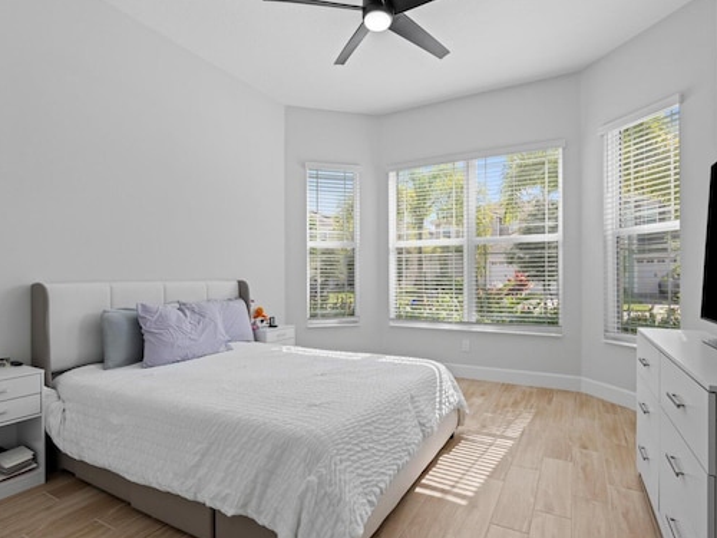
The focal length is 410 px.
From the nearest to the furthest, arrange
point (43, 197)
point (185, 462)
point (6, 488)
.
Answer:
point (185, 462) → point (6, 488) → point (43, 197)

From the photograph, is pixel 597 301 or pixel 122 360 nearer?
pixel 122 360

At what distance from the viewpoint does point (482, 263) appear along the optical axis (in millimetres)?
4396

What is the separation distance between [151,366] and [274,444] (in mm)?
1421

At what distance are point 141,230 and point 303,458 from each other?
2.41 m

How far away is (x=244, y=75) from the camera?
3964mm

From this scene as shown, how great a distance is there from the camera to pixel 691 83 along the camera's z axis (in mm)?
2881

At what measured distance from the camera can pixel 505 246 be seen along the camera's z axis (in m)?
4.28

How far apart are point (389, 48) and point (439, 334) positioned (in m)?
2.91

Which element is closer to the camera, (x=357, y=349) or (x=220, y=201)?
(x=220, y=201)

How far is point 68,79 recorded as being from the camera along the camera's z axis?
8.85 ft

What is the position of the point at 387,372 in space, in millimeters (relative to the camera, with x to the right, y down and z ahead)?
(173, 601, 2425)

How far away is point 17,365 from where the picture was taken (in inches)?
93.7

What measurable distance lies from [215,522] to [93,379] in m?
1.12

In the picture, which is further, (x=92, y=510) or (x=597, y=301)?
(x=597, y=301)

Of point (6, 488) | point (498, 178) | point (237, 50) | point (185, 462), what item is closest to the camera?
point (185, 462)

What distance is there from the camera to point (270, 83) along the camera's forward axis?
4134 mm

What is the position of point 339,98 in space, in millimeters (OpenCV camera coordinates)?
(-207, -1851, 4459)

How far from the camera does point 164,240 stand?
3328mm

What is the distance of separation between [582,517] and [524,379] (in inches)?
89.3

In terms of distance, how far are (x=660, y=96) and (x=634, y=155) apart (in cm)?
47

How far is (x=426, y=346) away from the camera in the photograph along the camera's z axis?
4688 mm

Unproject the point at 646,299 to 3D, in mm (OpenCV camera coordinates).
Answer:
(2320, 241, 3320)
